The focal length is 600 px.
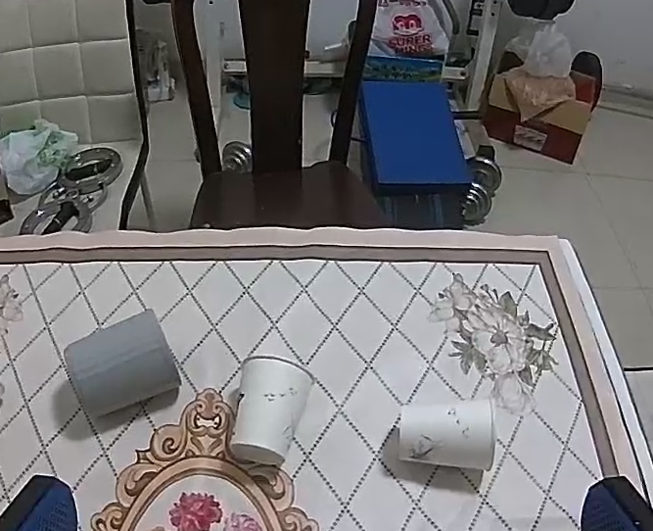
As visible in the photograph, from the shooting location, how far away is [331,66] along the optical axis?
2.246 metres

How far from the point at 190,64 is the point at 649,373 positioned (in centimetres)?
109.8

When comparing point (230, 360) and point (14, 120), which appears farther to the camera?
point (14, 120)

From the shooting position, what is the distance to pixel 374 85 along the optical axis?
1.895 meters

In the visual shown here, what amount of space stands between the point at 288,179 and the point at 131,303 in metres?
0.761

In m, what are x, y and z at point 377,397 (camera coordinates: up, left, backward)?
(-0.135, -0.052, -0.611)

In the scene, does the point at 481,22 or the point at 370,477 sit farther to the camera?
the point at 481,22

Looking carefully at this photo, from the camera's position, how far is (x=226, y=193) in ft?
4.434

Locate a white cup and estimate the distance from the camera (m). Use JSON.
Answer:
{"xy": [443, 432], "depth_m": 0.522}

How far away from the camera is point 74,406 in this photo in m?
0.584

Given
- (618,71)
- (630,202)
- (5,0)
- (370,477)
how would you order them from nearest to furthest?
(370,477) → (5,0) → (630,202) → (618,71)

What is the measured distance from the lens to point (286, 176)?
1389mm

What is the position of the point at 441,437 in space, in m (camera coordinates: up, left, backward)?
(-0.154, -0.103, -0.521)

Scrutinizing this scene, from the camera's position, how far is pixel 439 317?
687 mm

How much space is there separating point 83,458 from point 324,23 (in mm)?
2018

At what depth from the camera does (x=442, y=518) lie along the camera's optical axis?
0.519 m

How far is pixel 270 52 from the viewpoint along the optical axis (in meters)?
1.212

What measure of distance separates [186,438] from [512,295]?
16.48 inches
